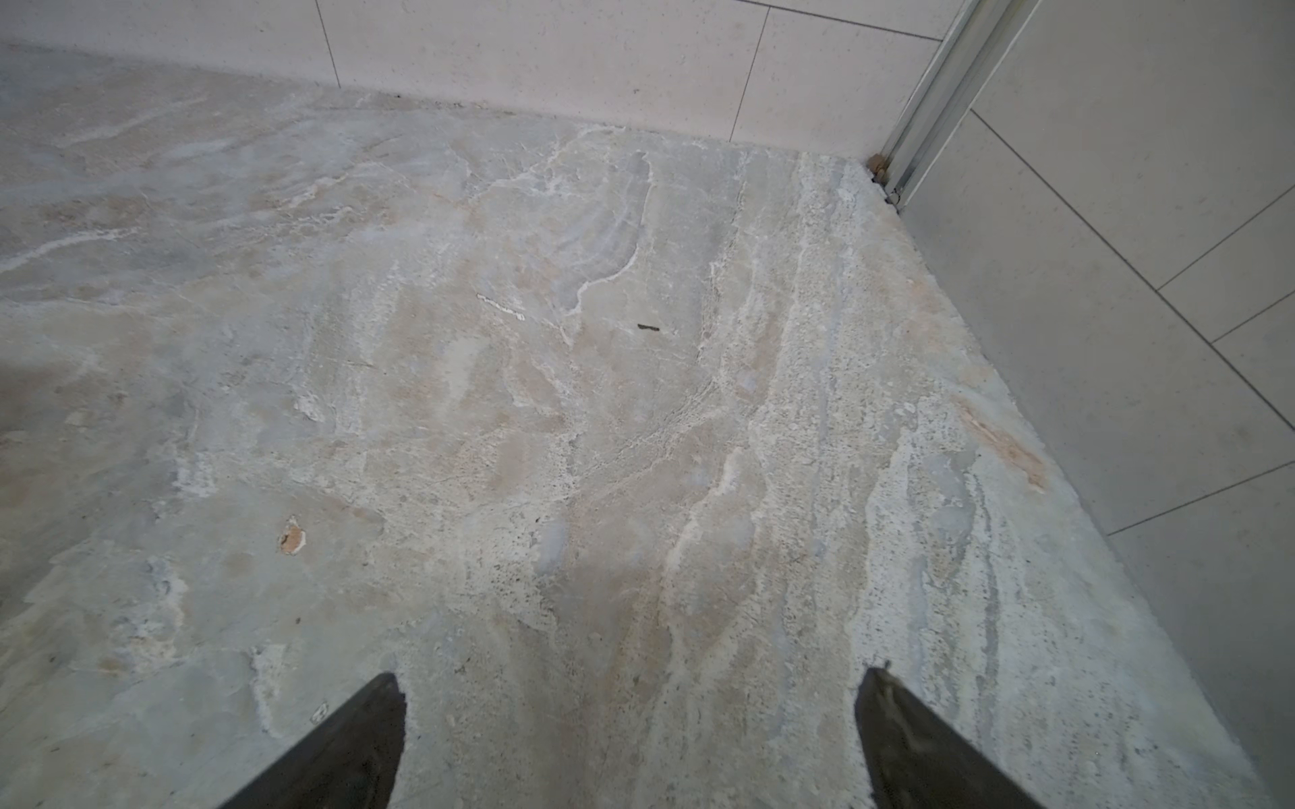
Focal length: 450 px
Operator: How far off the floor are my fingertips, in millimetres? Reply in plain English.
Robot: The tool tip's height over the floor is 56 millimetres.
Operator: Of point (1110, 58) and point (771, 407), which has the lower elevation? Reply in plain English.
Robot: The one that's lower is point (771, 407).
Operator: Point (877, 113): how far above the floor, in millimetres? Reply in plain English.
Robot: Measured up from the floor, point (877, 113) is at 18 millimetres.
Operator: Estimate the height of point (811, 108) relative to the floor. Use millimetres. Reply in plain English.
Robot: Relative to the floor, the height of point (811, 108) is 16 millimetres.
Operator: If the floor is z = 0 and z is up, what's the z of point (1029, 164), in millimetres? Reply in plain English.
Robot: Measured up from the floor, point (1029, 164) is at 40 millimetres.
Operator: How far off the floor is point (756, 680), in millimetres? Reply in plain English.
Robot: Point (756, 680) is 0 millimetres above the floor.
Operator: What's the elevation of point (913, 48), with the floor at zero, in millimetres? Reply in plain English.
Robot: Relative to the floor, the height of point (913, 48) is 60 millimetres.
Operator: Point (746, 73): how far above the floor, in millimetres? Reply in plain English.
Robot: Relative to the floor, the height of point (746, 73) is 32 millimetres.
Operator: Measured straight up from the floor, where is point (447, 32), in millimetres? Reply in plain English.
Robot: Relative to the floor, the height of point (447, 32) is 33 millimetres.
